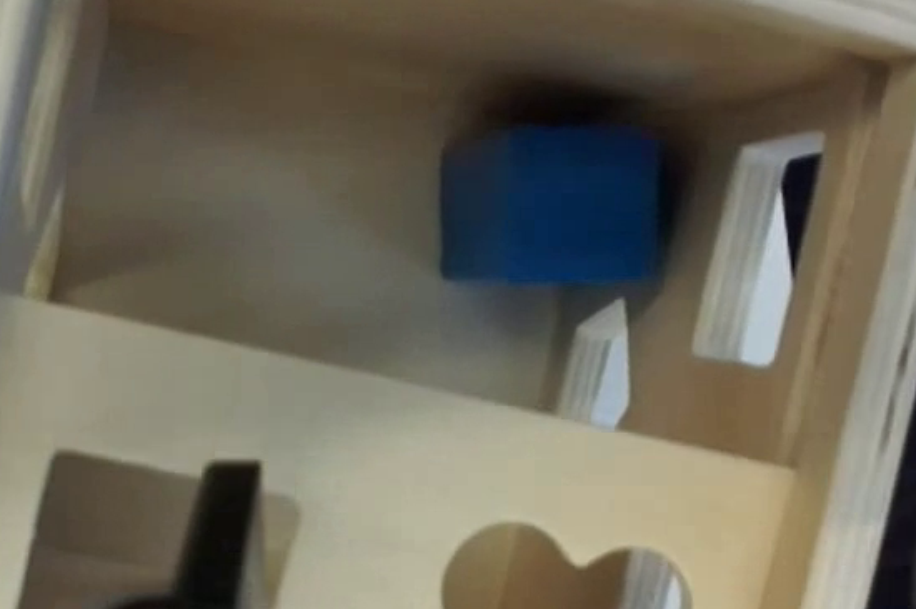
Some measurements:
Do you know how wide the blue block is (centimeters)? No need to be exact.
Side to side, the width of the blue block is about 3 cm.
What depth does the camera see the blue block at (centimeters)? No need to be exact.
From the lens, the blue block is about 24 cm away.
